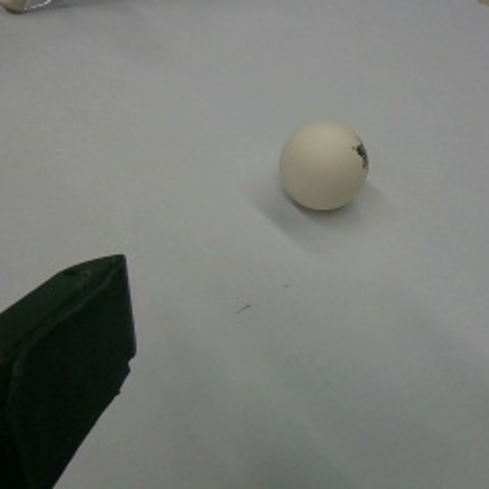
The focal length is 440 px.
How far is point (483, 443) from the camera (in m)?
0.149
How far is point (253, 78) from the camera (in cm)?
27.4
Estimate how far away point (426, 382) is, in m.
0.160
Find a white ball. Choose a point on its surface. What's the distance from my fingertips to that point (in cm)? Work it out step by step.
Where the fingertips would meet: pixel (344, 269), depth ≈ 11.2 cm
White ball: pixel (322, 155), depth ≈ 18.5 cm
Forward = object depth - fingertip depth = 18.5 - 11.2 = 7.3 cm
Right of the fingertips ≈ -0.3 cm
Down from the fingertips ≈ -4.3 cm
Total distance = √(forward² + right² + down²) = √(7.3² + (-0.3)² + (-4.3)²) = 8.5 cm
